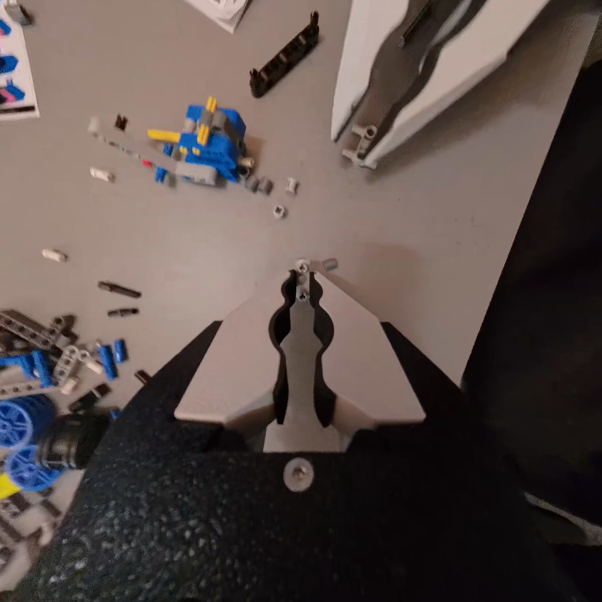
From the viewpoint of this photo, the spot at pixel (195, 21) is 0.157 m away.
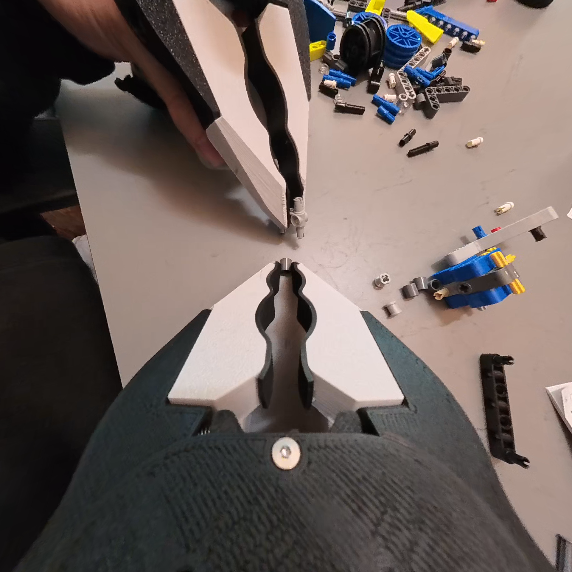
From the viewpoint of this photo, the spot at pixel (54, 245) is 0.181 m away.
